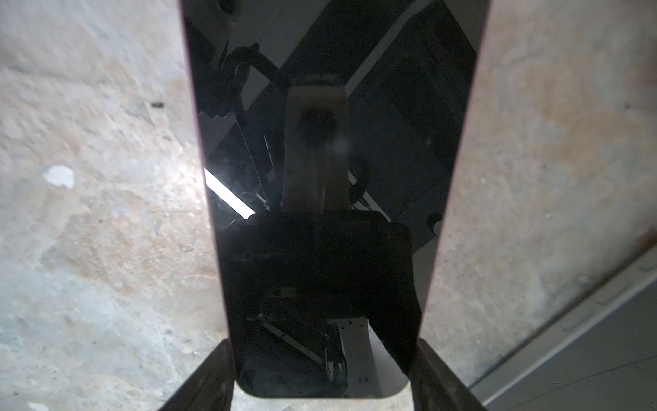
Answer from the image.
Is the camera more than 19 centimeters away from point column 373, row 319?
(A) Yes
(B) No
(B)
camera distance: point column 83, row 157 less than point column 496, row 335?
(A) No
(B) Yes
(B)
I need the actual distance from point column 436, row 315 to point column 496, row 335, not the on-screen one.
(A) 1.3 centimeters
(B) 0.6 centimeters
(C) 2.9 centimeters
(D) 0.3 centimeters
(C)
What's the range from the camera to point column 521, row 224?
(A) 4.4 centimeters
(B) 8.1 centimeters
(B)
